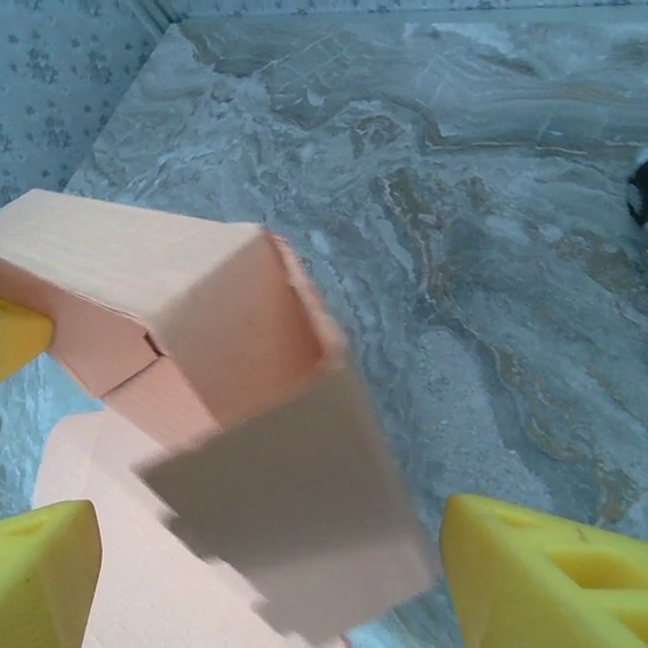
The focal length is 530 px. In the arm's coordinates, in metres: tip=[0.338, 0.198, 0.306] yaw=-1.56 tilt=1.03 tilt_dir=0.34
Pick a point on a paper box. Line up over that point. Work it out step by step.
Paper box: pixel (236, 338)
Where the gripper would land: (359, 547)
Error right in the image ≈ -0.009 m
Error up in the image ≈ 0.040 m
Image right, in the arm's axes = (cos(yaw), sin(yaw)) = (cos(-1.56), sin(-1.56)) = (0.011, -1.000)
Image up, in the arm's axes = (-sin(yaw), cos(yaw)) = (1.000, 0.011)
Move = error right × image right + error up × image up = -0.009 × (0.011, -1.000) + 0.040 × (1.000, 0.011) = (0.040, 0.009) m
Goal = tip + move = (0.338, 0.198) + (0.040, 0.009) = (0.378, 0.207) m
Distance to move = √(0.040² + 0.009²) = 0.041 m
Lined up already (within 0.02 m)? 0.041 ≥ 0.02, so no
